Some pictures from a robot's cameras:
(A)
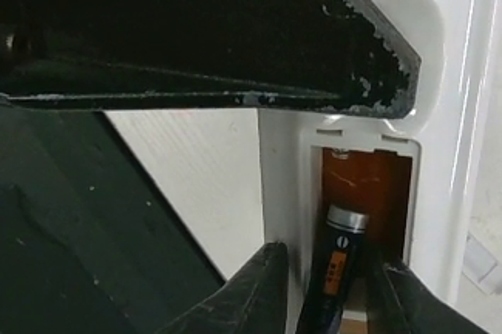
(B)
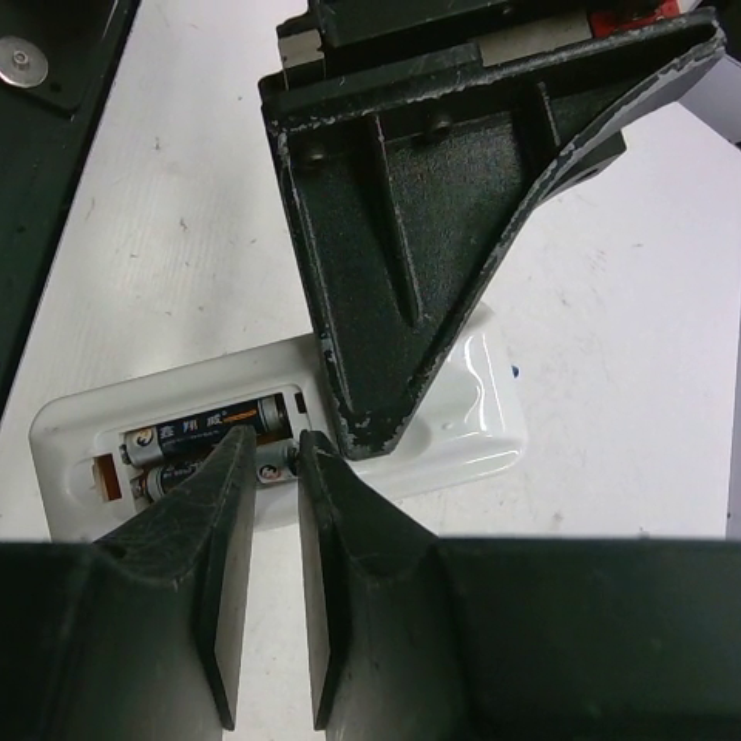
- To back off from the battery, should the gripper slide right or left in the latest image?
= right
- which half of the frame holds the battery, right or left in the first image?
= right
